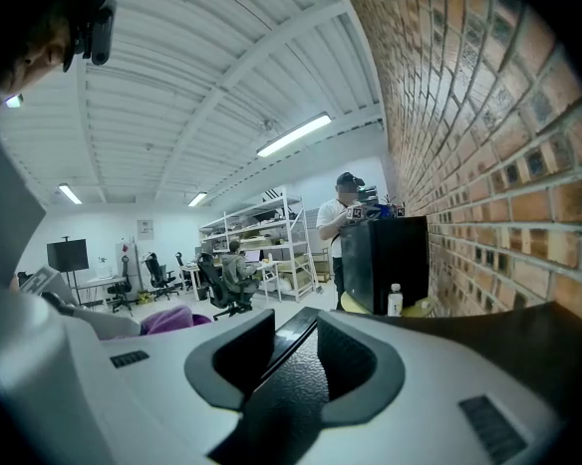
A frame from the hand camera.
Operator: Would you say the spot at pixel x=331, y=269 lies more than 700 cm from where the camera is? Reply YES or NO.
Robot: NO
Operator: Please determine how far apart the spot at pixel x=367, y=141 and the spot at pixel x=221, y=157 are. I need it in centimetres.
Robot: about 282.8 cm
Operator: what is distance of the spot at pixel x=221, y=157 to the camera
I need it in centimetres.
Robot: about 278.2 cm
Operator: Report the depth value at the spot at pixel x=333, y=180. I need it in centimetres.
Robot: about 329.4 cm
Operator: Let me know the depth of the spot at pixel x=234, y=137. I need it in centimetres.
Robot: about 224.9 cm
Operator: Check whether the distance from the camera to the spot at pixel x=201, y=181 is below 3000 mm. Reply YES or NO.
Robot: NO
